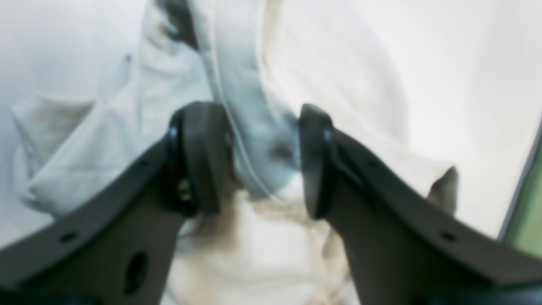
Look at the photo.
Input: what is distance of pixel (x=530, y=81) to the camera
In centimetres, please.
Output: Roughly 25.0 centimetres from the viewpoint.
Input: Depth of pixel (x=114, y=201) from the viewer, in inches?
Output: Depth: 2.5 inches.
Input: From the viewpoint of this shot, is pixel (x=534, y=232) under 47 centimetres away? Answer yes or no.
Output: yes
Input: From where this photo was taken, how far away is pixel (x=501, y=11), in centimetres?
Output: About 23.9 centimetres.
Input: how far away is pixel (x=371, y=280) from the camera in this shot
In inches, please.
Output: Its depth is about 2.9 inches.
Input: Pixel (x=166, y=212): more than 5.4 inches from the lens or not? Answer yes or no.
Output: no
